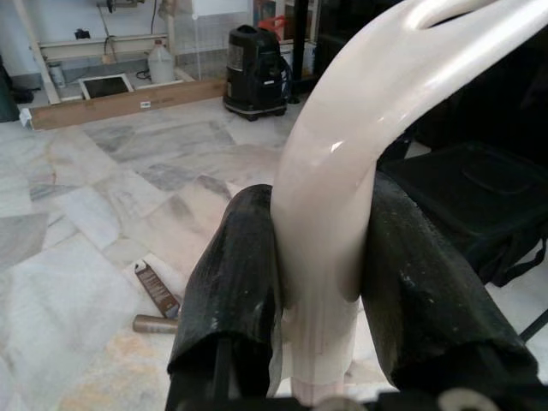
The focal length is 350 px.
Query: From where this photo was taken, how far away is the brown tube at column 157, row 289 in cm? Number only.
Result: 89.4
Query: Could you tell me how far apart the spot at pixel column 113, row 359 and the brown tube at column 157, row 289 really are in cm? Number only.
Result: 18.0
Query: I'd like the distance from the camera to the spot at pixel column 75, row 227. (Unit: cm) Number only.
Result: 111.0
Query: Give me the range from the camera to the spot at pixel column 154, row 328. (Unit: cm) Number only.
Result: 84.1
Query: Which is closer to where the photo was taken from, the spot at pixel column 113, row 359 or the spot at pixel column 510, row 14?
Result: spot at pixel column 510, row 14
Query: please estimate depth for the spot at pixel column 111, row 273
(Unit: cm) Number only.
Result: 97.6
